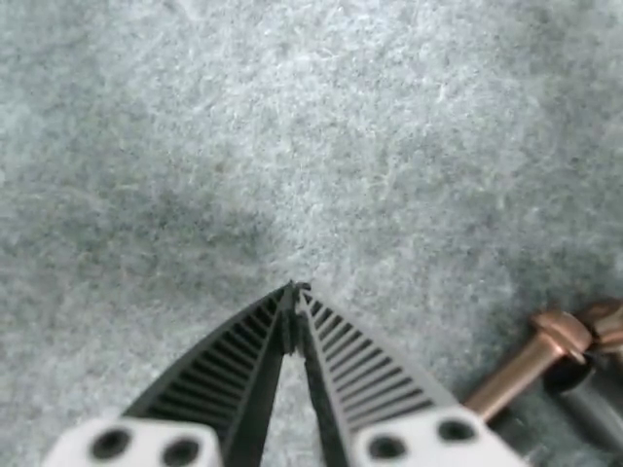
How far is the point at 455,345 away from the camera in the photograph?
150mm

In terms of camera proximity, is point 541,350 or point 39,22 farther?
point 39,22

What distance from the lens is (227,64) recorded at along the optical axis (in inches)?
6.32

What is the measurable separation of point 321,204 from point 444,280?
5.0cm

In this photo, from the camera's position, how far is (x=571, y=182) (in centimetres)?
15.3

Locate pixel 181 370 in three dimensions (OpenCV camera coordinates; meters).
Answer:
(-0.027, 0.028, 0.093)

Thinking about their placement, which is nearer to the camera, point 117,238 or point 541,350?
point 541,350

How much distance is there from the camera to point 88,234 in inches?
6.17

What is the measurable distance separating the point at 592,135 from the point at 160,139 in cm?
15.3

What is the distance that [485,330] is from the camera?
15.0cm

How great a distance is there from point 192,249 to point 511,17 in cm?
14.2

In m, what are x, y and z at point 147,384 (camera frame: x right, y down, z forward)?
(-0.056, 0.051, 0.152)

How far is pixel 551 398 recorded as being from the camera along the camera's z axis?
13.9cm

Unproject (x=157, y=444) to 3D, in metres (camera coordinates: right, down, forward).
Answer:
(-0.025, 0.034, 0.071)

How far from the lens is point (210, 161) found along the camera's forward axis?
6.20 inches

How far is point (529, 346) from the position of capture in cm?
13.9

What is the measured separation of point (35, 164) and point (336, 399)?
0.461ft

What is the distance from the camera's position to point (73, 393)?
0.152 m

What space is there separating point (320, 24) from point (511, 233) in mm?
101

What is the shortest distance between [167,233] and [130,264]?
0.055ft
